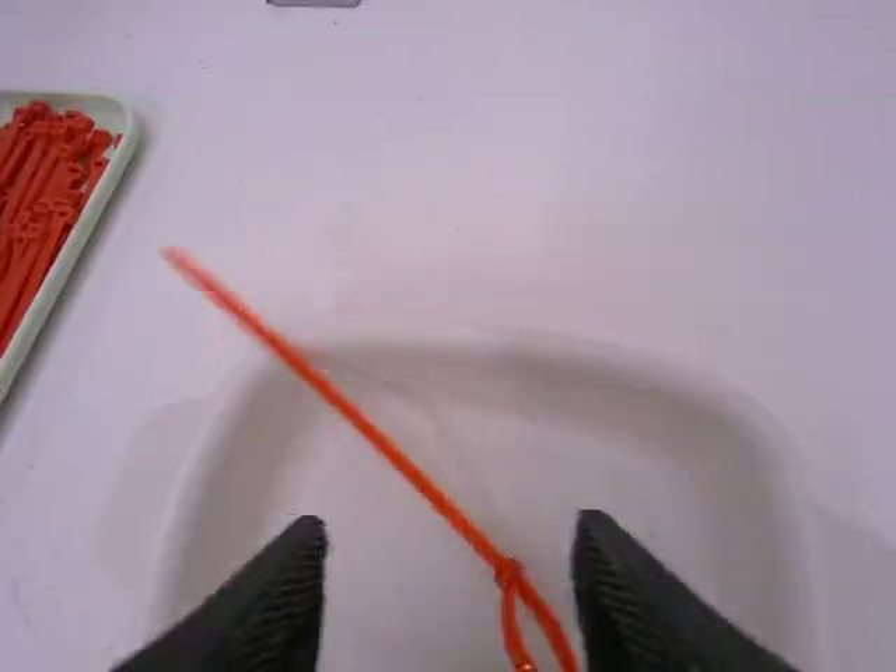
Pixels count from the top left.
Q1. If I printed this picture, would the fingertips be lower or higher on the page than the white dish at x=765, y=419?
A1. Lower.

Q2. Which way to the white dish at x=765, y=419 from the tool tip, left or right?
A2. right

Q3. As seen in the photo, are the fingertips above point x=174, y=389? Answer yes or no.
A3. No.

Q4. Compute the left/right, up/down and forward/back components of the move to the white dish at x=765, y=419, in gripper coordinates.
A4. 117 mm to the right / 43 mm down / 102 mm forward.

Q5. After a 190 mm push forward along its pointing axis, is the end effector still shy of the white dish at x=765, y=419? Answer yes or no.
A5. No.

